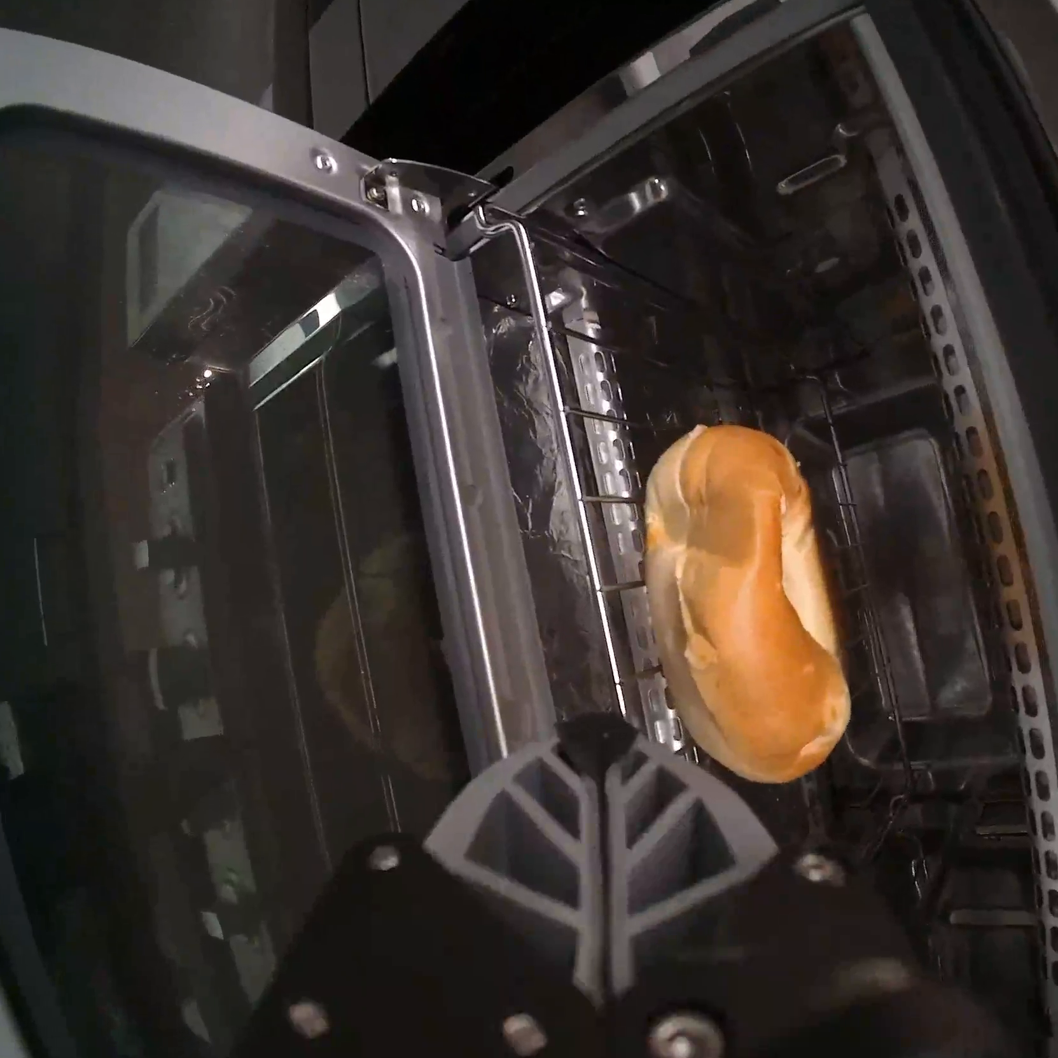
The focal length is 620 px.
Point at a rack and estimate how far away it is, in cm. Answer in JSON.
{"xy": [608, 511], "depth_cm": 27.8}
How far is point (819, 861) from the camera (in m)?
0.07
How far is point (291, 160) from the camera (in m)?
0.17
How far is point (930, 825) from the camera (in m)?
0.40
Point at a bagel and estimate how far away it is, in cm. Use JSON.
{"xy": [748, 599], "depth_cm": 15.4}
